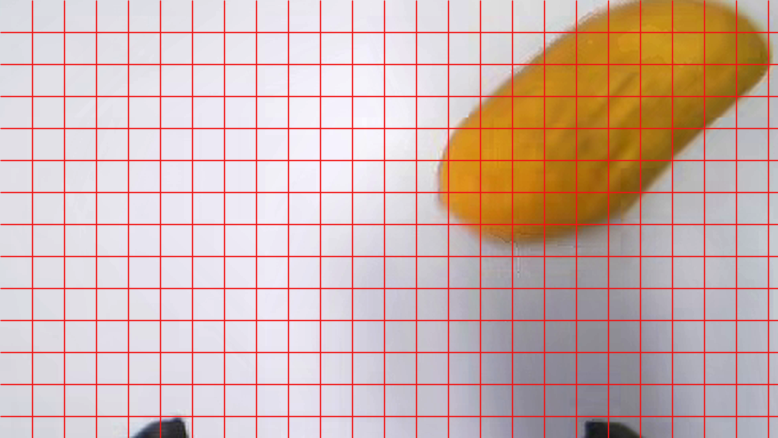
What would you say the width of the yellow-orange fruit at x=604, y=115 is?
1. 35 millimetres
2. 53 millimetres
2.
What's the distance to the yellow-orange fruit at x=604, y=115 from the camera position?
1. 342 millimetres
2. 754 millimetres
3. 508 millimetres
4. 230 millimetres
4.
